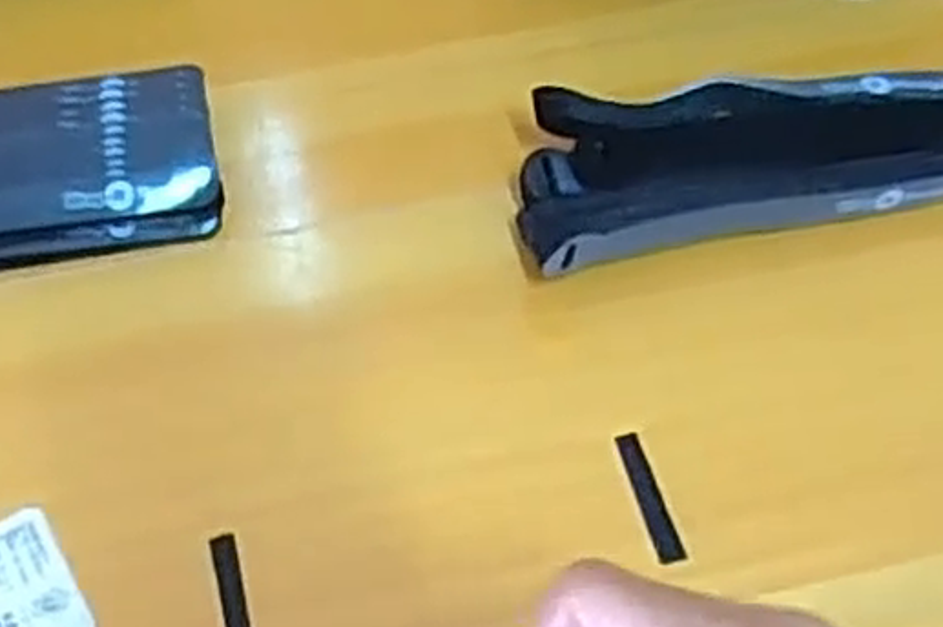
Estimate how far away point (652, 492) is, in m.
0.50
